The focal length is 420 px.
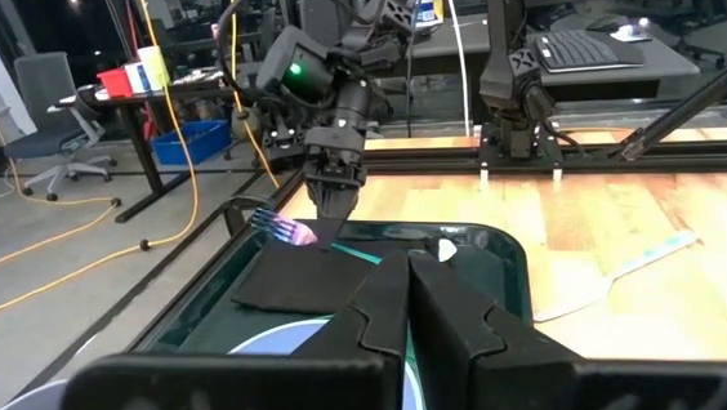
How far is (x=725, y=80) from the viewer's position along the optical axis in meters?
0.537

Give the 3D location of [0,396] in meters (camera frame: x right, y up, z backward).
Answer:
(-1.355, -0.714, -1.533)

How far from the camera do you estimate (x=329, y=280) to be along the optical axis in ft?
1.590

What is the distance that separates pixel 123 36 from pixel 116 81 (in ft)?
5.537

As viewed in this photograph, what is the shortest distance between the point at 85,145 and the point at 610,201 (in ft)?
12.688

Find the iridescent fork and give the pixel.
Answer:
[280, 228]

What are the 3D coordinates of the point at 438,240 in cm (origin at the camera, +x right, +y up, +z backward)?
(9.1, -4.3, -51.0)

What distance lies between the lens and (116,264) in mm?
2232

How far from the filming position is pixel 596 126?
0.806 m

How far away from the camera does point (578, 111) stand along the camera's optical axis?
90.8 cm

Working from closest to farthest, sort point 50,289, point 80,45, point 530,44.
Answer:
point 530,44, point 50,289, point 80,45

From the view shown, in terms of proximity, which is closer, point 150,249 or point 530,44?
point 530,44

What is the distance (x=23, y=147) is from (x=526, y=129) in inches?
153.37

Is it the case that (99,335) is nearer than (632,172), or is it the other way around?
(632,172)

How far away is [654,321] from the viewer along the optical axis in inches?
14.96

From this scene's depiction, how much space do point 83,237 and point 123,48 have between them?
197.6cm

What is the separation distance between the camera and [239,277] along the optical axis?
51.4 cm

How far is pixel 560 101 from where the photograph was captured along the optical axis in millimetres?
898
